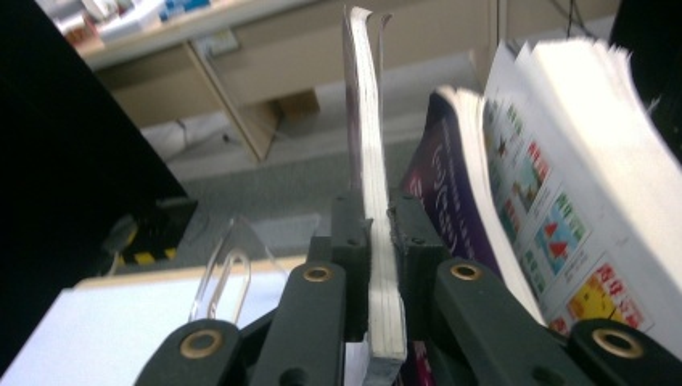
**What's the distance from my viewpoint to the spot at pixel (345, 114)?
Options: 190cm | 348cm**
190cm

**Quick one: how much further out is the spot at pixel (147, 242) than the spot at pixel (65, 275)?
Options: 12cm | 22cm**
22cm

**Find the distance between the spot at pixel (296, 203) and the camera.
Options: 486cm | 152cm | 272cm | 870cm**
152cm

**What's the depth to the spot at pixel (291, 50)?
Options: 77cm | 140cm**
140cm

**Could you check which is nearer to the camera, the spot at pixel (459, 24) or the spot at pixel (597, 307)?
Options: the spot at pixel (597, 307) | the spot at pixel (459, 24)**
the spot at pixel (597, 307)

**The spot at pixel (597, 307) is how far from the spot at pixel (147, 242)?
Options: 177cm | 384cm | 261cm**
177cm

